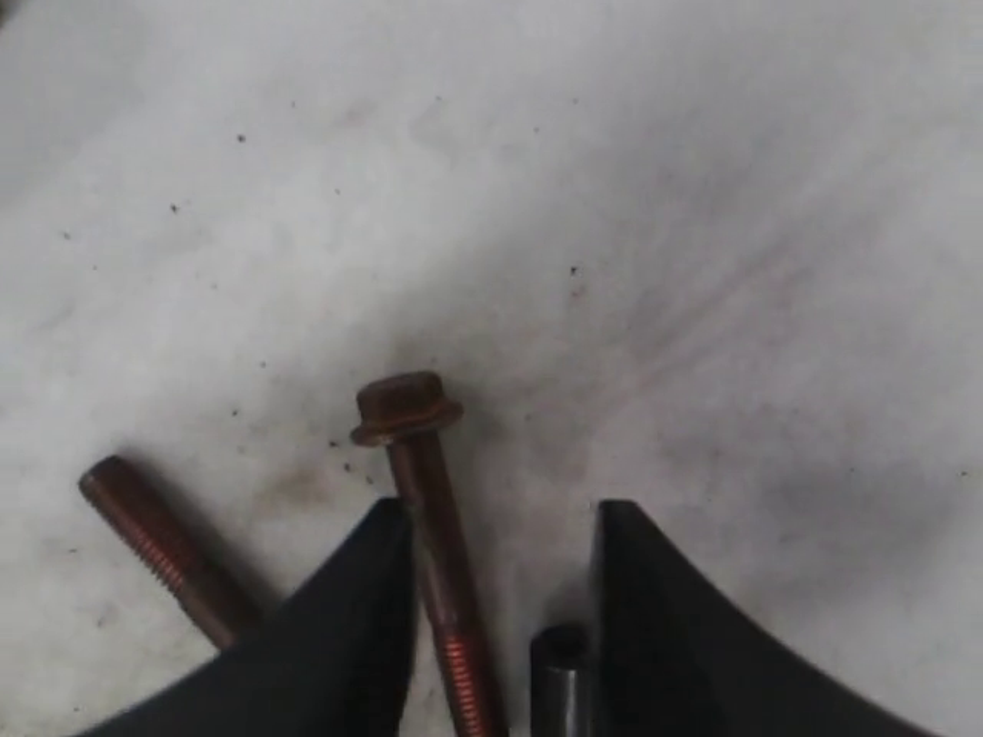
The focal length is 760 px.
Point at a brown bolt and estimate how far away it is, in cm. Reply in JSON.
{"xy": [404, 407], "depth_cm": 12.2}
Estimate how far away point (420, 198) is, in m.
0.133
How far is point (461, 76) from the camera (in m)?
0.132
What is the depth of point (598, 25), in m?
0.132
